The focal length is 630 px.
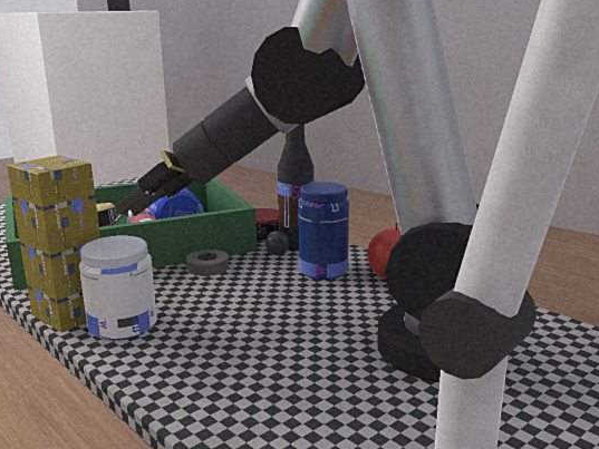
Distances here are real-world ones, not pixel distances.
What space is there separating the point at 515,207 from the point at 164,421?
0.402 meters

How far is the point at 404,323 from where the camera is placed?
0.731 m

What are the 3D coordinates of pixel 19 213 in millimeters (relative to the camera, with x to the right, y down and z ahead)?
(-350, -14, 776)

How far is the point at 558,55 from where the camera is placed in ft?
1.139

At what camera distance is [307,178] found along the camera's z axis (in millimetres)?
1024

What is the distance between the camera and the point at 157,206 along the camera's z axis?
1072 mm

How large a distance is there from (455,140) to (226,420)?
36.1cm

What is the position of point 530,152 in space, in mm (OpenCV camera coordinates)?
(133, -42, 370)

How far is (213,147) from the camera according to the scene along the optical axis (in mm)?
773

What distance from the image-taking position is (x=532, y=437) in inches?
23.19

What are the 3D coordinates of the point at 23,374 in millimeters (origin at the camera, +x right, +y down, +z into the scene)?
(-887, 485, 1989)

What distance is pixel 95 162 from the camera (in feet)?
6.904

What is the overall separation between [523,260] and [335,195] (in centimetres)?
51.1

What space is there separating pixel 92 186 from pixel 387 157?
0.368 m

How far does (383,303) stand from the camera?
862mm

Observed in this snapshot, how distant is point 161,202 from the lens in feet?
3.517

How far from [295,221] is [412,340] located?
1.290 ft
